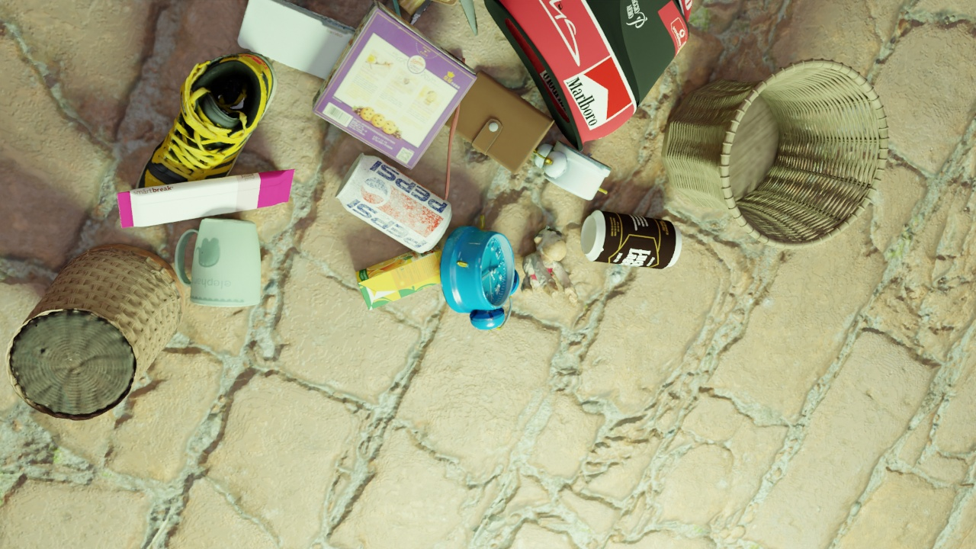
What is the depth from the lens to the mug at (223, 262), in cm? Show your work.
Edge pixels: (217, 218), (217, 306)
Real size parallel to the image plane ≈ 11.1 cm
Size in pixels = 306 − 218 = 88 px
Focal length ≈ 700 px
Distance = focal length × real size ÷ size in pixels = 700 × 11.1 ÷ 88 = 88.3 cm
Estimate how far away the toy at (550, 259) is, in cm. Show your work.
Edge pixels: (554, 229), (570, 301)
Real size parallel to the image plane ≈ 10.3 cm
Size in pixels = √((570 − 554)² + (301 − 229)²) = 74 px
Distance = focal length × real size ÷ size in pixels = 700 × 10.3 ÷ 74 = 97.4 cm
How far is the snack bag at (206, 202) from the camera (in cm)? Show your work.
Edge pixels: (118, 211), (291, 186)
Real size parallel to the image plane ≈ 20.7 cm
Size in pixels = √((291 − 118)² + (211 − 186)²) = 175 px
Distance = focal length × real size ÷ size in pixels = 700 × 20.7 ÷ 175 = 82.8 cm
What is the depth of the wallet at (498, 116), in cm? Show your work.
Edge pixels: (462, 98), (535, 148)
Real size parallel to the image plane ≈ 11.4 cm
Size in pixels = √((535 − 462)² + (148 − 98)²) = 88 px
Distance = focal length × real size ÷ size in pixels = 700 × 11.4 ÷ 88 = 90.7 cm
